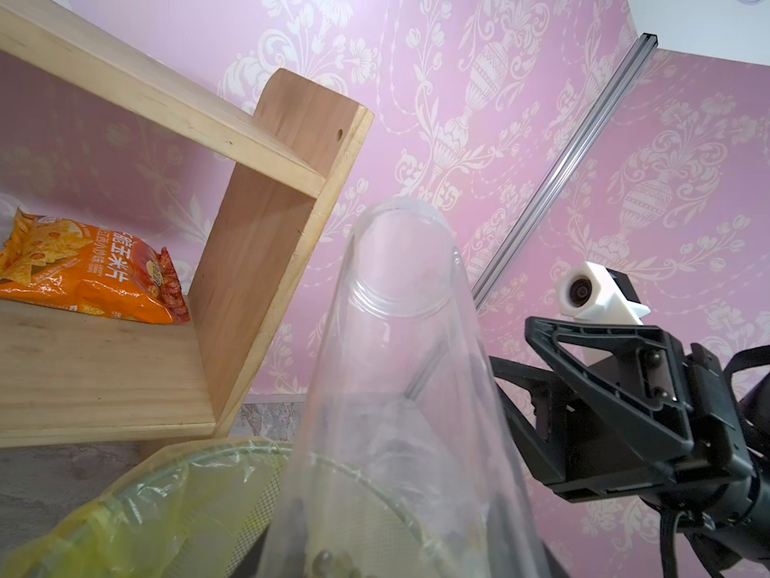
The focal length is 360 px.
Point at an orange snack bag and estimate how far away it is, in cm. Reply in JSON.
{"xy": [68, 265], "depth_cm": 30.3}
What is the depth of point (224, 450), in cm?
22.0
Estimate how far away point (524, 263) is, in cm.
88.2
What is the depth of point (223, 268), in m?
0.36
